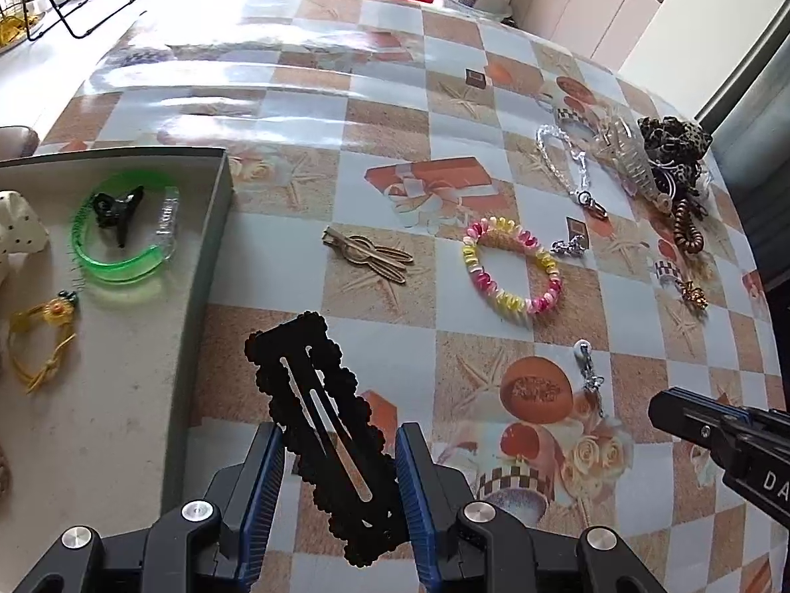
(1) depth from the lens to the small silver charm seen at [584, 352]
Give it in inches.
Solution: 9.2 inches
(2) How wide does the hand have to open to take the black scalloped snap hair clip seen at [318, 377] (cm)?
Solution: 2.5 centimetres
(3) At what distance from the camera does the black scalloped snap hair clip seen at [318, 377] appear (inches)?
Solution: 5.1 inches
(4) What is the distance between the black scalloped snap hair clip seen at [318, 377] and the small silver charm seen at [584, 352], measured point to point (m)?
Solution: 0.197 metres
